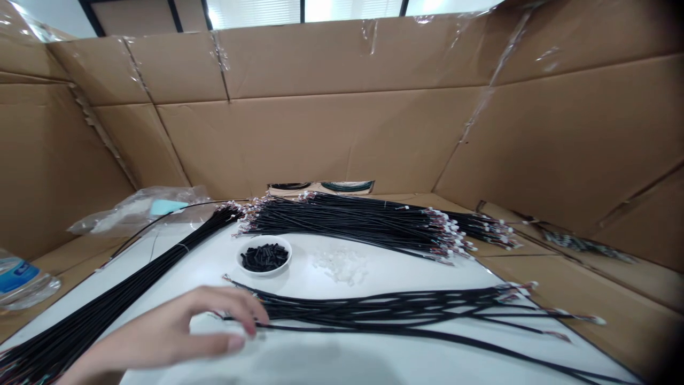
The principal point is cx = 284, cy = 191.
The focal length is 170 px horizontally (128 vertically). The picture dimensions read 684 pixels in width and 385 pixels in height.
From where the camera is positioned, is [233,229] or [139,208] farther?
[139,208]

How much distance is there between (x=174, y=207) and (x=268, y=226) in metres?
0.320

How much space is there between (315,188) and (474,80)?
603mm

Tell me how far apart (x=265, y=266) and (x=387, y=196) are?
1.875 feet

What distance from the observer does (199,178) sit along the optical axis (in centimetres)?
63.0

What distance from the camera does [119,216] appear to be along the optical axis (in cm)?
53.9

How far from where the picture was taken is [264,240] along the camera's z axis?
416 millimetres

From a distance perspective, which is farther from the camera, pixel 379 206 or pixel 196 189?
pixel 196 189

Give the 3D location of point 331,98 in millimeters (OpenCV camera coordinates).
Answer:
(134, -355, 485)

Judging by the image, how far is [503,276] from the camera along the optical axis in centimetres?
32.4

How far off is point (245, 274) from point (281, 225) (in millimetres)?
178

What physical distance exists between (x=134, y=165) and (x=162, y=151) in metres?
0.141

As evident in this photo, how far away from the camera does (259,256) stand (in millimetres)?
376

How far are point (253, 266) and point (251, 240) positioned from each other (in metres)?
0.086

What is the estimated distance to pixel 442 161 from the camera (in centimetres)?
58.8

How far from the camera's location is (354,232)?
17.37 inches

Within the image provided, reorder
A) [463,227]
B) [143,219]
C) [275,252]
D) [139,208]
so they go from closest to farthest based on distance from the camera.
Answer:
[275,252] → [463,227] → [143,219] → [139,208]

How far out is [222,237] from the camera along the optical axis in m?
0.468

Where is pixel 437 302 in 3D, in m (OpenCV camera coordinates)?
(0.255, 0.245, 0.281)

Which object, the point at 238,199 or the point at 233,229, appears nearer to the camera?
the point at 233,229

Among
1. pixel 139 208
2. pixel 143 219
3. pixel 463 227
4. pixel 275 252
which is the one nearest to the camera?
pixel 275 252

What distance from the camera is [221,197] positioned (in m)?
0.675

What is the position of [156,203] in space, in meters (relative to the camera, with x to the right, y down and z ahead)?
(-0.406, 0.049, 0.534)
